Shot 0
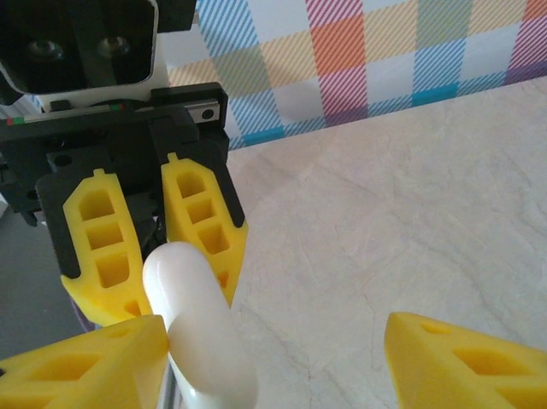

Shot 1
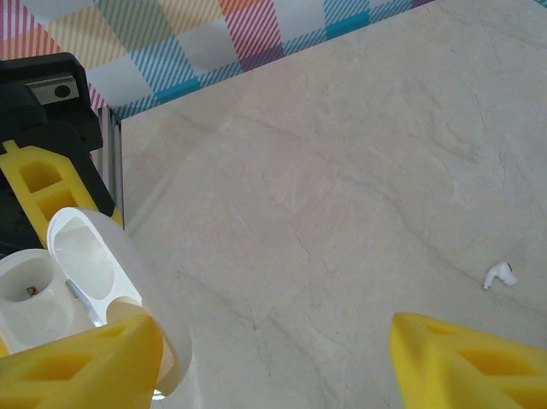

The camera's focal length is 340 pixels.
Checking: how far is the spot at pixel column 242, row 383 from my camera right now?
~0.342 meters
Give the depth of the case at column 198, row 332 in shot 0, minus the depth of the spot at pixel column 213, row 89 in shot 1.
-0.492 meters
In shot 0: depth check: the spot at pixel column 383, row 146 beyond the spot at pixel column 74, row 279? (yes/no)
yes
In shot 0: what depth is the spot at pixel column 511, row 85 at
~0.575 meters
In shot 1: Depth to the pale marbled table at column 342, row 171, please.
~0.443 meters
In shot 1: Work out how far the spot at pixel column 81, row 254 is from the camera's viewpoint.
~0.098 meters
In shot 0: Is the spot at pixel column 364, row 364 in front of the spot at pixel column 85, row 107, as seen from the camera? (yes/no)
no
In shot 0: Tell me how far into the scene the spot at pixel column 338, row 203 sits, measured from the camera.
~0.506 meters
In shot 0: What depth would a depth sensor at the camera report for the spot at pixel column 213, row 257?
~0.124 meters
